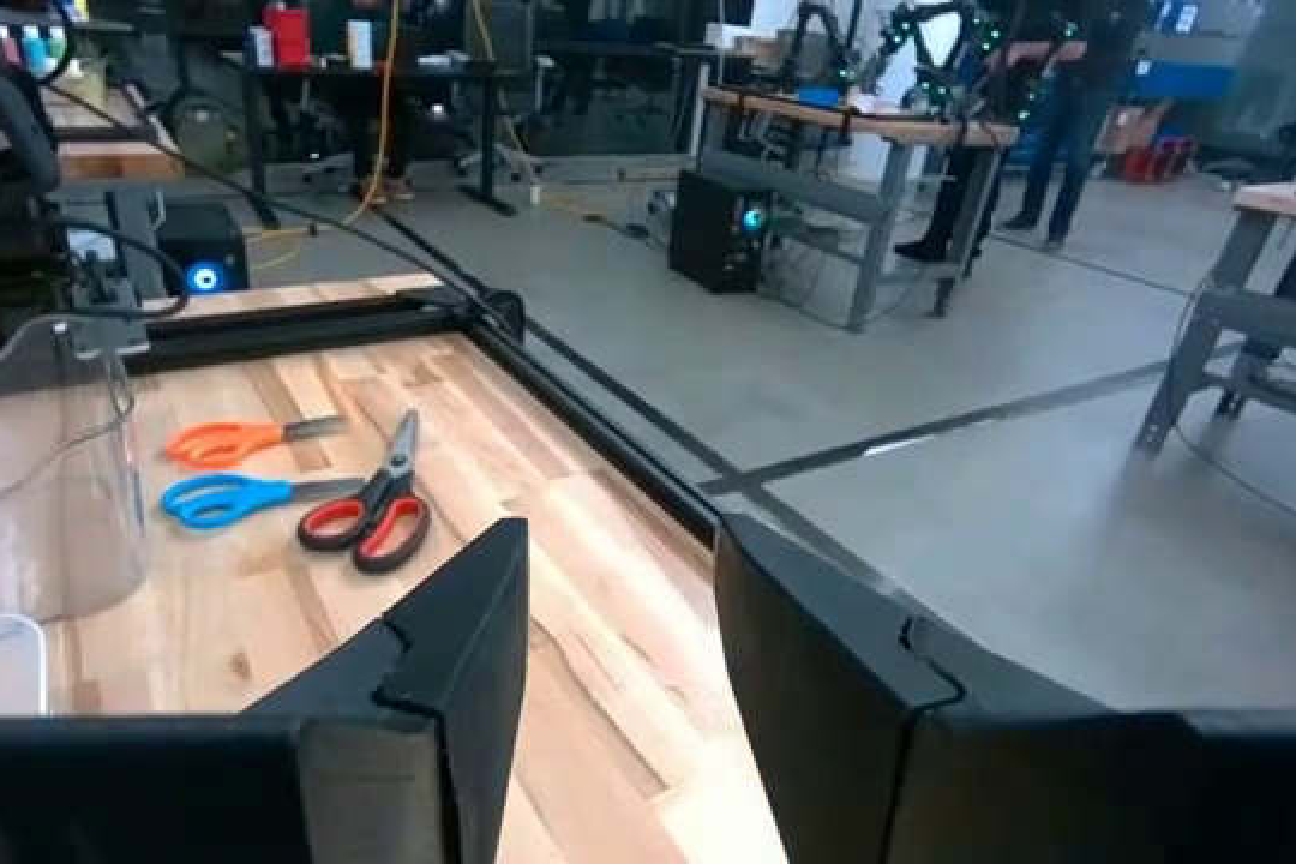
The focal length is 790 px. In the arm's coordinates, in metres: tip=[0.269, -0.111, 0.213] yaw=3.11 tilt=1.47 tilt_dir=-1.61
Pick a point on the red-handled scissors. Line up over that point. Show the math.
Red-handled scissors: pixel (373, 524)
Spot straight below the gripper: below the image
Error right in the image ≈ -0.122 m
Error up in the image ≈ 0.318 m
Image right, in the arm's axes = (cos(yaw), sin(yaw)) = (cos(3.11), sin(3.11)) = (-1.000, 0.032)
Image up, in the arm's axes = (-sin(yaw), cos(yaw)) = (-0.032, -1.000)
Move = error right × image right + error up × image up = -0.122 × (-1.000, 0.032) + 0.318 × (-0.032, -1.000) = (0.112, -0.322) m
Goal = tip + move = (0.269, -0.111) + (0.112, -0.322) = (0.381, -0.433) m
Length of the move = √(0.112² + (-0.322)²) = 0.341 m
Lined up before the move (within 0.02 m)? 0.341 ≥ 0.02, so no
